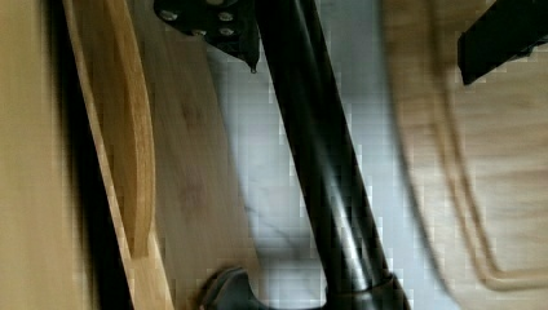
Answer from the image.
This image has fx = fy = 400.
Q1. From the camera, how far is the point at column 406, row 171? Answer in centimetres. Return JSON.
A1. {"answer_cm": 20.4}

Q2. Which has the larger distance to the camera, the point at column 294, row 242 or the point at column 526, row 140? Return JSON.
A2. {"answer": "point at column 294, row 242"}

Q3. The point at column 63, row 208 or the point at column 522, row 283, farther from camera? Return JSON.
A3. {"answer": "point at column 522, row 283"}

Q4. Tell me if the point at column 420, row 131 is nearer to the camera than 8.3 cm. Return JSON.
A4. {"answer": false}

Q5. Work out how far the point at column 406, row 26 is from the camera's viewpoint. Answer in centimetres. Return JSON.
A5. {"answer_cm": 19.7}

